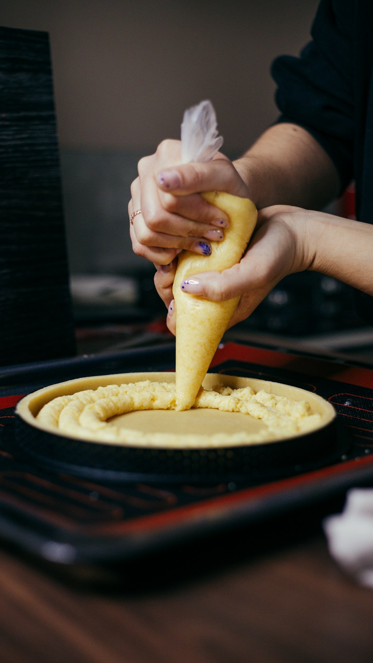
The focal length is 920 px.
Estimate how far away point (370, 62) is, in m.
1.016
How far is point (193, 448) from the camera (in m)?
0.617
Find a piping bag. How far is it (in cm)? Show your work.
Position in the image: (223, 254)
Edges: (188, 408), (210, 103)
Span in the image = √((210 - 188)² + (408 - 103)²) = 306 px
Actual span ≈ 25.1 cm
Distance from the camera = focal length × actual span / span in the image = 920 × 25.1 / 306 = 75.5 cm
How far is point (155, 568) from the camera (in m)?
0.539
